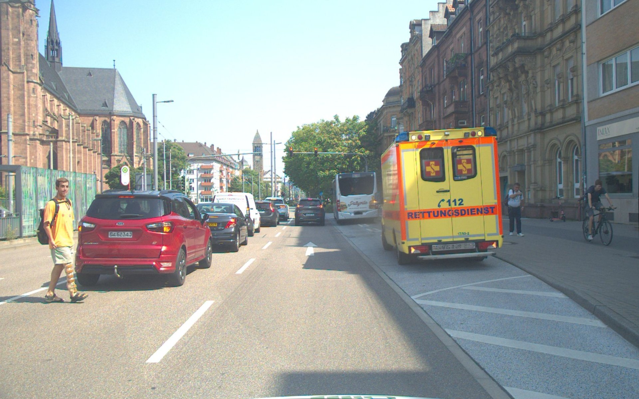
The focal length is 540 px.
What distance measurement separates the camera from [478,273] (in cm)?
1052

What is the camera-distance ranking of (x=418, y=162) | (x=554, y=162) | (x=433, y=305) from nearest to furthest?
(x=433, y=305) → (x=418, y=162) → (x=554, y=162)

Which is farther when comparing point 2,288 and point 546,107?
point 546,107

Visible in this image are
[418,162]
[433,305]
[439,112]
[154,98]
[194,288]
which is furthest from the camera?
[439,112]

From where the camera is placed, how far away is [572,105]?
26.8 meters

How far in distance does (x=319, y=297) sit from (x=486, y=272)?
3989 millimetres

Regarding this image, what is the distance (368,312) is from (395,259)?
6.45 meters

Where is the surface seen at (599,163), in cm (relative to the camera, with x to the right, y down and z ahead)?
(1260, -145, 2466)

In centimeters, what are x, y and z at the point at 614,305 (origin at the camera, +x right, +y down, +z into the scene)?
(346, 124, 641)

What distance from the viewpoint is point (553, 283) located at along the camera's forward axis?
849 centimetres

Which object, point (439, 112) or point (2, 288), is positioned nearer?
point (2, 288)

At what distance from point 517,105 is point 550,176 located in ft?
18.4

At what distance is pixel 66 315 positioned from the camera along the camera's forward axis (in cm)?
694

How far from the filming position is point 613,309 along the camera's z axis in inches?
244

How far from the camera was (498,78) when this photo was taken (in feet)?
112

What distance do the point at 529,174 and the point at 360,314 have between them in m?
27.4

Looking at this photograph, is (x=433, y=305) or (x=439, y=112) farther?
(x=439, y=112)

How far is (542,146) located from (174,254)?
2607 centimetres

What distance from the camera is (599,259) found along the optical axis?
452 inches

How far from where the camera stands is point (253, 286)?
9345 millimetres

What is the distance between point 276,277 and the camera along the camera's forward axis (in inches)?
405

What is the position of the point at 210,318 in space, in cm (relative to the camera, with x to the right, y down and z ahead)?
(-147, 149, 689)

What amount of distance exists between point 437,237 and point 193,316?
581 cm
